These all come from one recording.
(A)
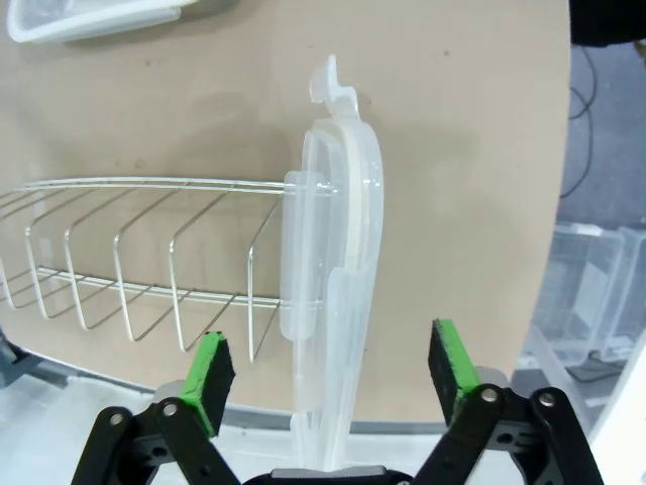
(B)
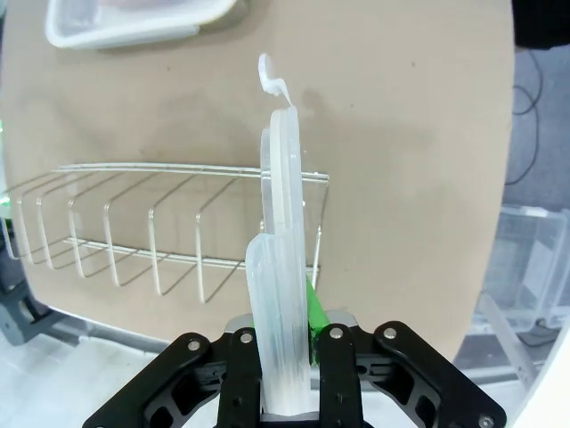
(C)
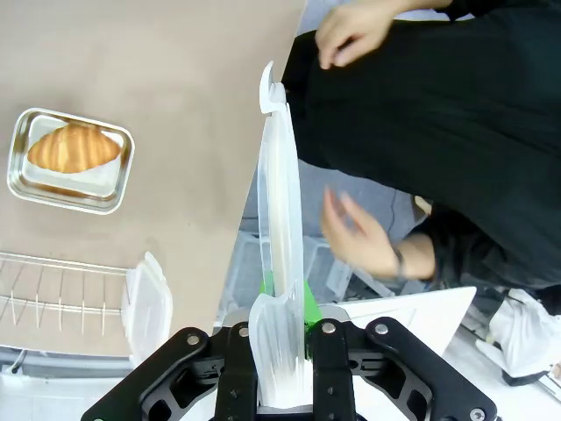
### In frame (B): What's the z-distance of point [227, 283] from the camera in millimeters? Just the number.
318

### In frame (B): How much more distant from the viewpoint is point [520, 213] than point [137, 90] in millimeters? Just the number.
752

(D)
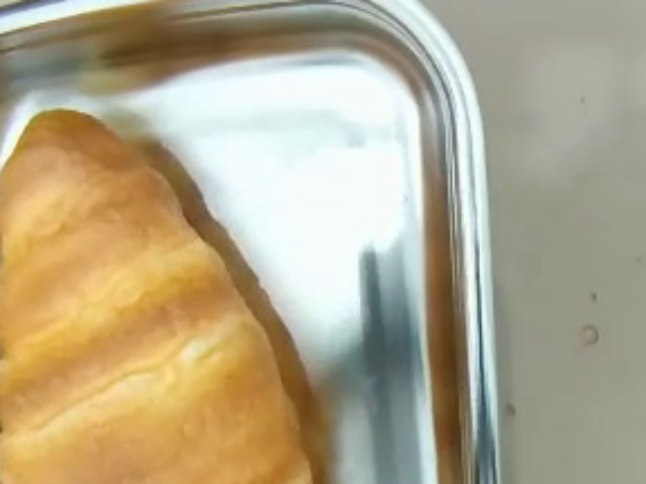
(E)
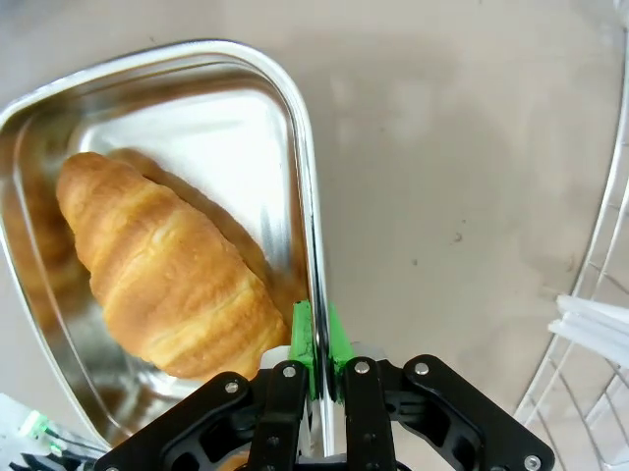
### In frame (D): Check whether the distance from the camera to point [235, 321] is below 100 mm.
Nope.

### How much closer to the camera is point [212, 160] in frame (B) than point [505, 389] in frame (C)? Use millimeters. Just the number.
1515

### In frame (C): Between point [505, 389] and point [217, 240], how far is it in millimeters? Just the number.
2593

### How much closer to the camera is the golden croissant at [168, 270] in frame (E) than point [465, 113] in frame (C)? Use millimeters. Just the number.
219

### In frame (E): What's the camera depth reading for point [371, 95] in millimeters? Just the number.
155

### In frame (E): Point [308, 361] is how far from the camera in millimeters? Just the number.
111

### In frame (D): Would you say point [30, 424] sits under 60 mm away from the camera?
Nope.

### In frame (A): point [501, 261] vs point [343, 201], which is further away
point [501, 261]

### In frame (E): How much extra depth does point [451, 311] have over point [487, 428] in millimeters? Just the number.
124

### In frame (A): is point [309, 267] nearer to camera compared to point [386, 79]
Nope.

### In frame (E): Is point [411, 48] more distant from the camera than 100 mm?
Yep.

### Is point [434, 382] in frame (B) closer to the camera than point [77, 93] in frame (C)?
Yep.

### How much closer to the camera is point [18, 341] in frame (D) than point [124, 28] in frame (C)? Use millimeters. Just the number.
215

